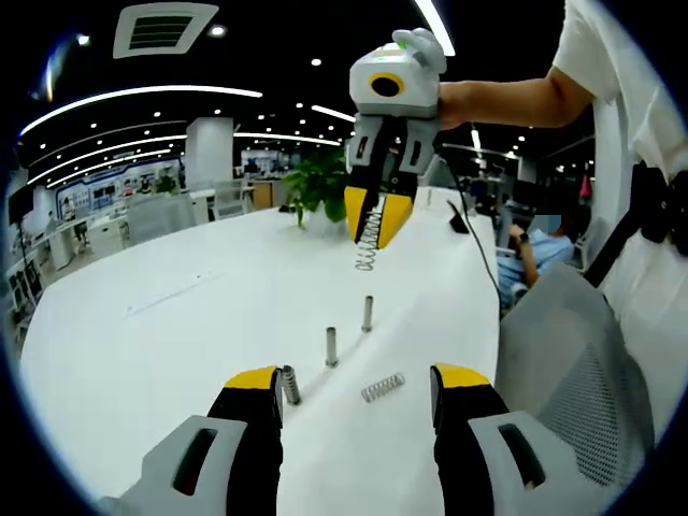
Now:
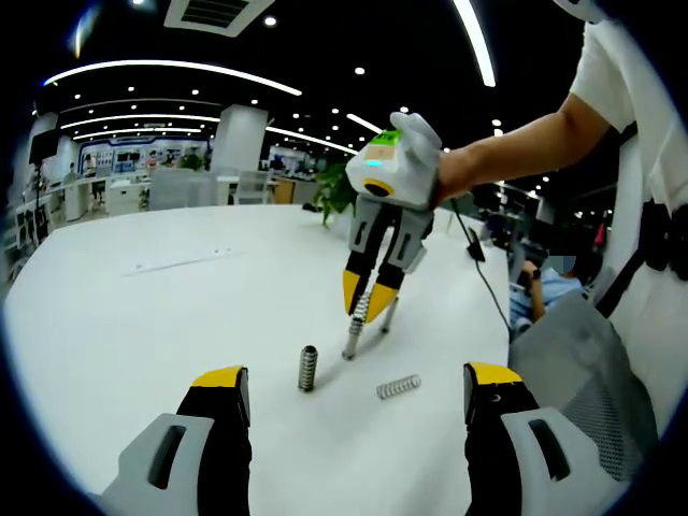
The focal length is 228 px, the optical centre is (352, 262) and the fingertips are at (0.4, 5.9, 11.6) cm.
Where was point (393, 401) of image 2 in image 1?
[378, 402]
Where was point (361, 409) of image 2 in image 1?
[347, 414]
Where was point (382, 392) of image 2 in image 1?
[367, 395]
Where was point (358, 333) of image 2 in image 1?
[335, 342]
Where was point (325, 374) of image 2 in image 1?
[310, 385]
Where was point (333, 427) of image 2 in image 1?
[323, 435]
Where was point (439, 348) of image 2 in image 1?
[424, 339]
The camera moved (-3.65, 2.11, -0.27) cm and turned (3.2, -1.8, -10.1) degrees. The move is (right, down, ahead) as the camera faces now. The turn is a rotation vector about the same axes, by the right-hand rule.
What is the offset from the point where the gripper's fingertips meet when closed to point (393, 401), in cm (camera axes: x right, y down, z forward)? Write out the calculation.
Match in image 1: (378, 402)
Lens distortion: too large to triangulate
Depth ≈ 21.2 cm
Right of the camera ≈ 4.4 cm
Down from the camera ≈ 15.0 cm
From the fingertips = (right, down, depth) − fingertips = (4.4, 15.0, 21.2) − (0.4, 5.9, 11.6) = (4.0, 9.1, 9.6) cm
Between the fingers? no
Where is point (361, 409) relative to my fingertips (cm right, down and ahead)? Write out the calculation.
Match in image 1: (347, 414)
Lens distortion: too large to triangulate
Depth ≈ 19.7 cm
Right of the camera ≈ 0.9 cm
Down from the camera ≈ 14.8 cm
From the fingertips = (right, down, depth) − fingertips = (0.9, 14.8, 19.7) − (0.4, 5.9, 11.6) = (0.5, 8.9, 8.1) cm
Between the fingers? no
